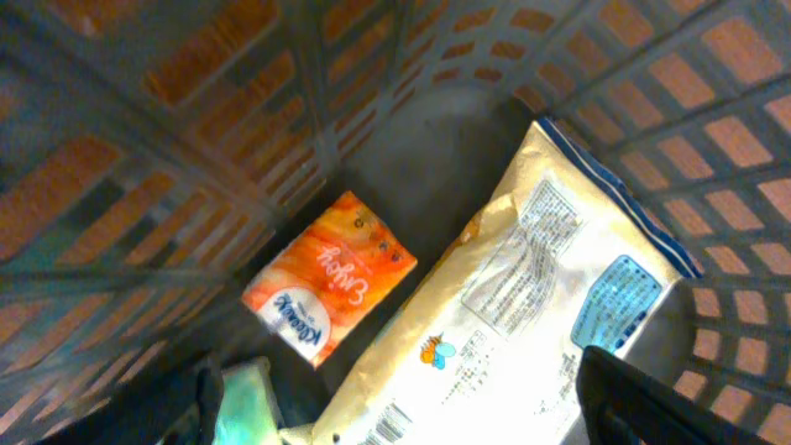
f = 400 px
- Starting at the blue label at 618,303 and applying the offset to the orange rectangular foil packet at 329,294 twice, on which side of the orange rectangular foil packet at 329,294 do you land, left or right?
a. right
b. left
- b
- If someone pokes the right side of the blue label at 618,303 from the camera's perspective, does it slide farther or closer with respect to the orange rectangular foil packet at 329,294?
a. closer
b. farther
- a
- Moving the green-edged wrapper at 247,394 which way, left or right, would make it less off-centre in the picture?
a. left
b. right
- b
